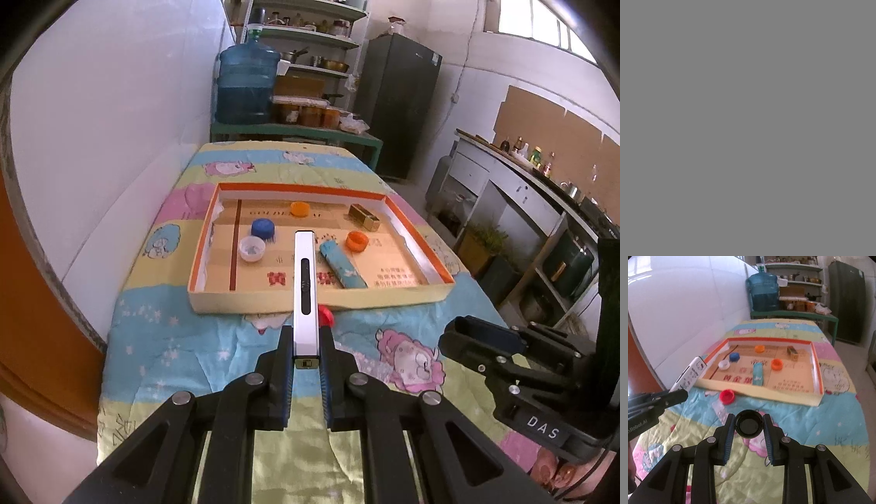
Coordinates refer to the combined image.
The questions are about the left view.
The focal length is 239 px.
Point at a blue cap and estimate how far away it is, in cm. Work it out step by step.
Pixel: (263, 228)
Edge pixels: (250, 229), (275, 230)
Size in pixels = √((275 − 250)² + (230 − 229)²) = 25 px
True size ≈ 3.1 cm
Distance from the camera = focal length × true size / size in pixels = 239 × 3.1 / 25 = 29.6 cm
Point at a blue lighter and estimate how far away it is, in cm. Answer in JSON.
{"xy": [343, 268], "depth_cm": 26.7}
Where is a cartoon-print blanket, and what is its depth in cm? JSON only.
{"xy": [174, 342], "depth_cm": 18.2}
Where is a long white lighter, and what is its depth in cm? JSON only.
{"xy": [305, 294], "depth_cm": 11.8}
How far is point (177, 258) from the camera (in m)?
0.25
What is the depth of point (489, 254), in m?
1.04
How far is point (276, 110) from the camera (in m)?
0.91
